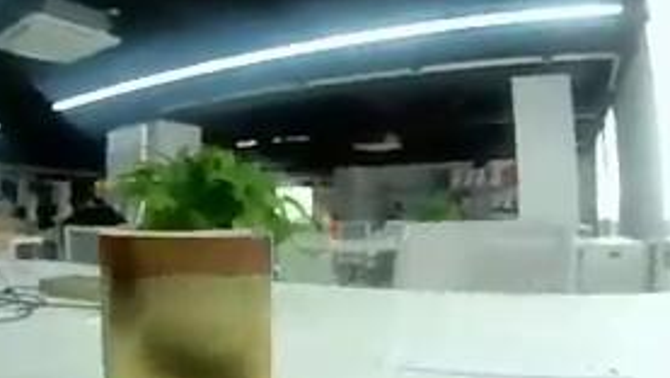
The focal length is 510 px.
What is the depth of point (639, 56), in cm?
362.7
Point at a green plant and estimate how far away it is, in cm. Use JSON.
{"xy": [206, 187], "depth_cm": 94.7}
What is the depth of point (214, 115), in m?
5.797
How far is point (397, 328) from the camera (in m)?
0.734
